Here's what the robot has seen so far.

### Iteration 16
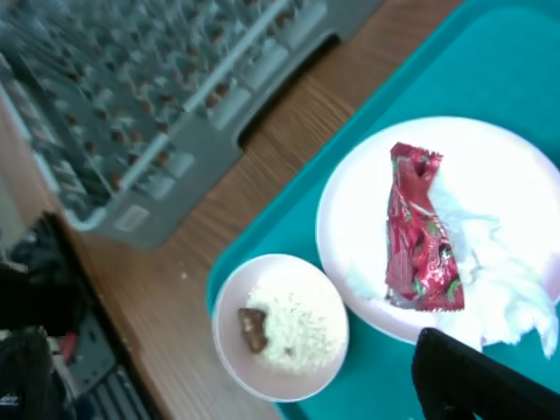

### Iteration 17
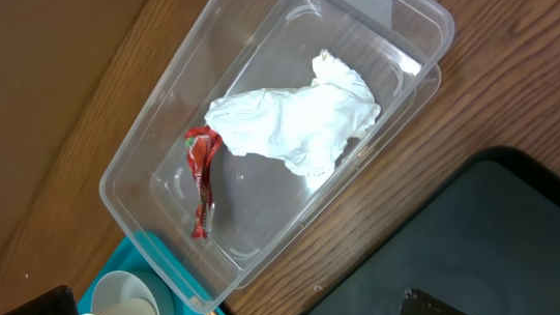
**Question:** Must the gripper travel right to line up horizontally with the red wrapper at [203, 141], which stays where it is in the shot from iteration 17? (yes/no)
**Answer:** No

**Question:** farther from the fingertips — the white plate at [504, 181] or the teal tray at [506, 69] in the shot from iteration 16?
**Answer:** The teal tray

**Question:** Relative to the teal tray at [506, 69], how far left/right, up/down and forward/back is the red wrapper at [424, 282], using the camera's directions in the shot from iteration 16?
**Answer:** Left by 92 mm, down by 166 mm, back by 44 mm

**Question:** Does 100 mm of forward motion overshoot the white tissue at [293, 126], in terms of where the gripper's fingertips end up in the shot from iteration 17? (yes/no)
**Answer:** No

